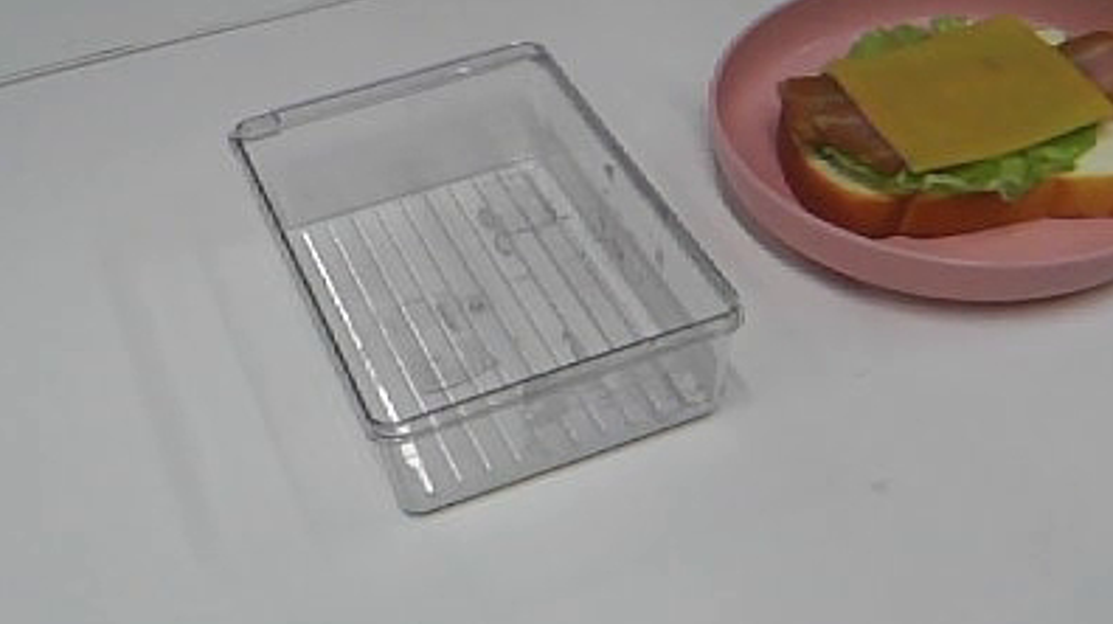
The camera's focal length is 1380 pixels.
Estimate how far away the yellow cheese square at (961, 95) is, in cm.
59.5
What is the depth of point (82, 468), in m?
0.496
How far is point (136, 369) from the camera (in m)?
0.529
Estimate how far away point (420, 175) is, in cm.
59.1
